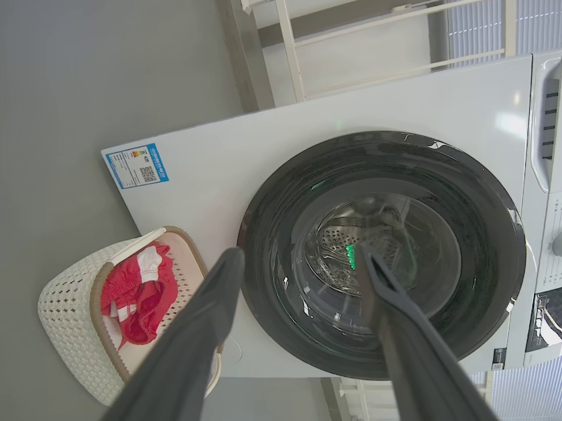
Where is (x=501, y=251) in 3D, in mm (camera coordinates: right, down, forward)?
(325, 61, 401)

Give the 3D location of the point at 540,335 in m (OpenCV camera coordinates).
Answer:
(0.481, 0.234, 0.492)

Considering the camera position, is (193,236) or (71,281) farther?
(193,236)

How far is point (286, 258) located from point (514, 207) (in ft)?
1.194

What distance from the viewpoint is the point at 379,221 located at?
1.634 ft

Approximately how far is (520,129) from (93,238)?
669 mm

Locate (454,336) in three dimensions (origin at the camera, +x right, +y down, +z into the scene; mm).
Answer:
(297, 217, 476)

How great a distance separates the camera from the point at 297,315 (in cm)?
55.8

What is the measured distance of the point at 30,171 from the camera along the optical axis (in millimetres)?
431

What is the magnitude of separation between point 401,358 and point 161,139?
1.625 feet

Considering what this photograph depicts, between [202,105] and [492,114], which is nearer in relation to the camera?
[492,114]

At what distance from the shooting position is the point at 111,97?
57.5cm

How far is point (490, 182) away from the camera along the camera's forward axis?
368 mm

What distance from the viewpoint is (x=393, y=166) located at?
0.405m

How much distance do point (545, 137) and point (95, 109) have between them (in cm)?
71.9

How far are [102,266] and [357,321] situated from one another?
433mm

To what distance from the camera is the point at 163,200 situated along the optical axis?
541mm

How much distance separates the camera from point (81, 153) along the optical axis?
50.8 cm

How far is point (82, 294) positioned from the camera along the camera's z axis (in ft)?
1.249

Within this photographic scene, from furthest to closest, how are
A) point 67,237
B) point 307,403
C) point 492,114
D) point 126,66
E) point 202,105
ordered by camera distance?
1. point 307,403
2. point 202,105
3. point 126,66
4. point 67,237
5. point 492,114

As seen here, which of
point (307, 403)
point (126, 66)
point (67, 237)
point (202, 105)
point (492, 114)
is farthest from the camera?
point (307, 403)

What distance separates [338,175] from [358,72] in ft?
2.412

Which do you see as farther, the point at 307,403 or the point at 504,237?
the point at 307,403
